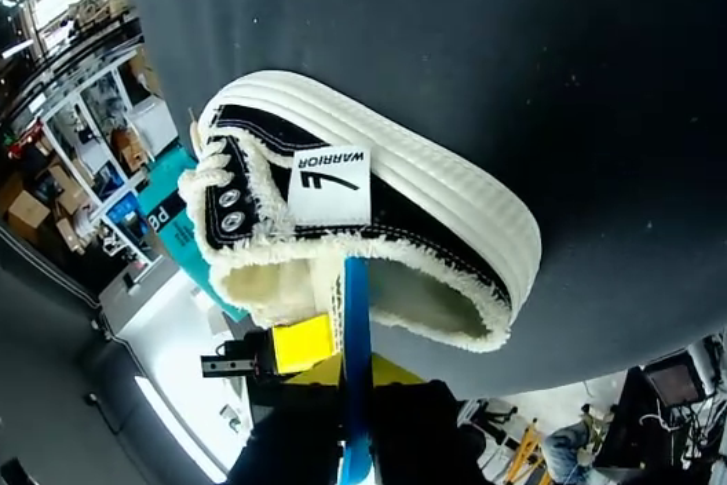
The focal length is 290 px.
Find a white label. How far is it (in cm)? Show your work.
Location: (329, 185)
Edges: (287, 188), (370, 185)
Size in pixels = √((370 − 287)² + (188 − 185)²) = 83 px
Actual size ≈ 3.4 cm
Depth = focal length × actual size ÷ size in pixels = 290 × 3.4 ÷ 83 = 11.9 cm
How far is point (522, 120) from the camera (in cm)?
8.6
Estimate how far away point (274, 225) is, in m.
0.108
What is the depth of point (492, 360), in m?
0.214
